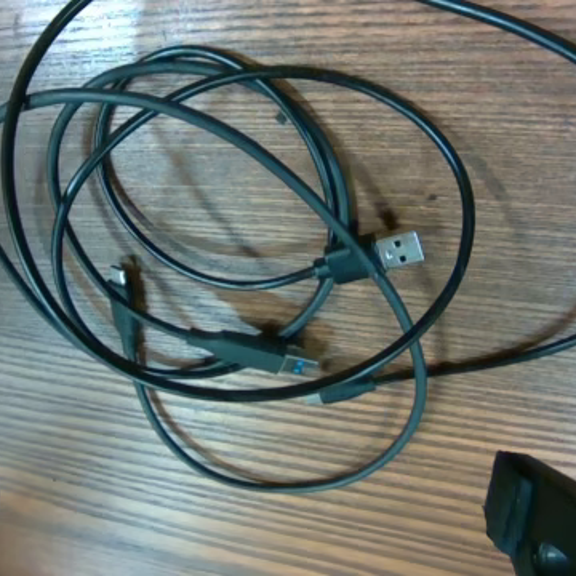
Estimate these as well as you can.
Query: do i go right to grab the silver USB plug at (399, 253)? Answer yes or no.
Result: yes
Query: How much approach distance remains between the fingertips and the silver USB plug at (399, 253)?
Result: 8.3 cm
